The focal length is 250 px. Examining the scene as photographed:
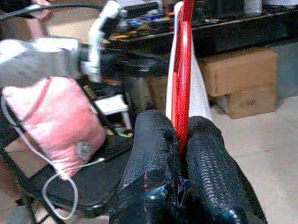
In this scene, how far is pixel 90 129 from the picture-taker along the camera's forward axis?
967mm

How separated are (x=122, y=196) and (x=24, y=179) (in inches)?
35.29

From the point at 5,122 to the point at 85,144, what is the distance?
27.1cm

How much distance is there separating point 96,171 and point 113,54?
614mm

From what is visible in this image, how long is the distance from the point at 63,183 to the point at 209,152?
2.906 feet

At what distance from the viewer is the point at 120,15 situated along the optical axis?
0.333 metres

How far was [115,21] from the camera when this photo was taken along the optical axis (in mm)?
335

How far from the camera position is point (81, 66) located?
379 millimetres

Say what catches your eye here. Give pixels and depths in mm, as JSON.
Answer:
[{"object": "pink bag", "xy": [51, 120], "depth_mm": 845}]

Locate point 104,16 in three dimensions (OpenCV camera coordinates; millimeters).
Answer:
(-61, -130, 332)

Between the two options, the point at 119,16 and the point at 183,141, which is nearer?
the point at 183,141

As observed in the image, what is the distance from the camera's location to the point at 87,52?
0.371 m

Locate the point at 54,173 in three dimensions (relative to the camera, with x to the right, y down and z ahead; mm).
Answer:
(-340, 219, 911)

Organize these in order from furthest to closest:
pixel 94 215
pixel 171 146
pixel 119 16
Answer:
pixel 94 215 > pixel 119 16 > pixel 171 146

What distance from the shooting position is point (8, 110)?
32.85 inches

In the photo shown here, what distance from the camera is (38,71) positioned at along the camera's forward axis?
363 millimetres

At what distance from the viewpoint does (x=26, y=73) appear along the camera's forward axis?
0.358 m

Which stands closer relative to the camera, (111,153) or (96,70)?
(96,70)
